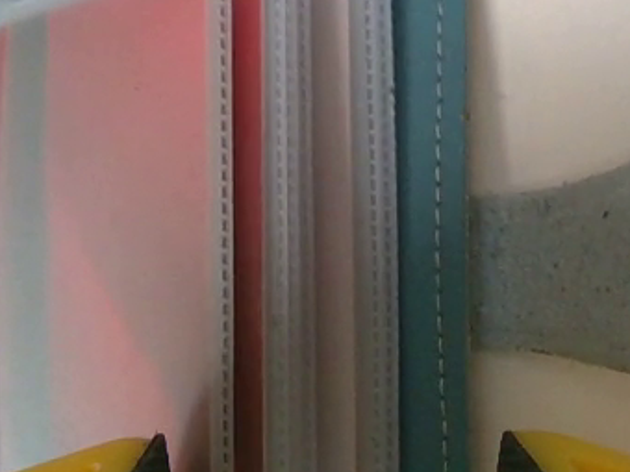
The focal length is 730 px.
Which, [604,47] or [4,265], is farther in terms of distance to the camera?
[4,265]

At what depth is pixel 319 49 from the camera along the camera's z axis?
10.1 centimetres

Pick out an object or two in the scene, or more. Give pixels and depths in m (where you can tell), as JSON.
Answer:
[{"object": "fanned clear sleeves", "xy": [262, 215]}, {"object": "snap strap", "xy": [623, 256], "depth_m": 0.098}]

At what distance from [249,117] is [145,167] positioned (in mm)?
16

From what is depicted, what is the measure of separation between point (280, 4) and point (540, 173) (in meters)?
0.043

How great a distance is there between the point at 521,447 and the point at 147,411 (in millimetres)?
50

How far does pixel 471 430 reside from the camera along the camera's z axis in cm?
10.7

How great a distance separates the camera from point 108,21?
10.4 cm

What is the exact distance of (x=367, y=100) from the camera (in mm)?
101

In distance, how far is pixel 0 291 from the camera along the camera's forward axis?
0.121 metres

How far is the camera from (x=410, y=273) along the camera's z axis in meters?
0.103

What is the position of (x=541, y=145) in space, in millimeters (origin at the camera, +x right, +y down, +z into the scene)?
(32, -13, 102)

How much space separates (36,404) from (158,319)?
0.031 meters

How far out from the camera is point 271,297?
97mm

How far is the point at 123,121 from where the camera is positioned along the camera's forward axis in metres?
0.103

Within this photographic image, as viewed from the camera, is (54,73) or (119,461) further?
(54,73)

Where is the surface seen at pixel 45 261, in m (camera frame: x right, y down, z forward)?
(-0.042, 0.004, 0.114)
